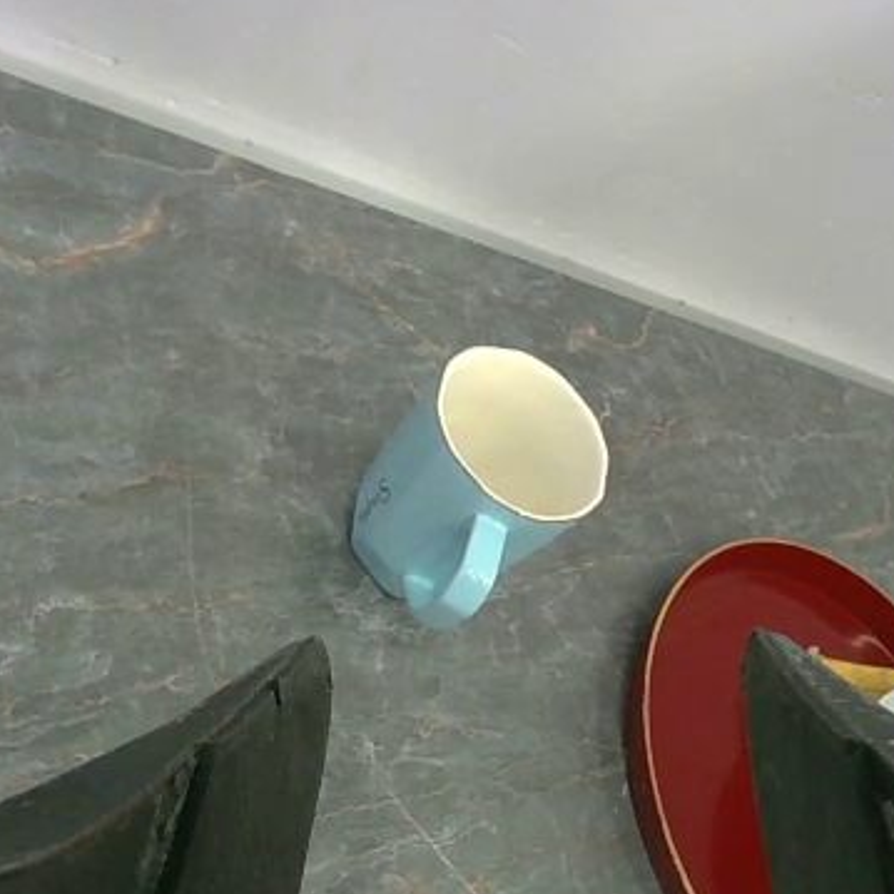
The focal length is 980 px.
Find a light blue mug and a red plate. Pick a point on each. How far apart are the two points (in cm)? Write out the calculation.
Light blue mug: pixel (514, 434), depth ≈ 43.2 cm
Red plate: pixel (691, 778), depth ≈ 51.3 cm
Difference across the image ≈ 19.4 cm
Depth difference = 51.3 - 43.2 = 8.1 cm
Distance = √(difference across the image² + depth difference²) = √(19.4² + 8.1²) = 21.0 cm
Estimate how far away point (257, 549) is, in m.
0.434
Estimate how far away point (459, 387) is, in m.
0.404
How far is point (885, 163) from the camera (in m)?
0.659
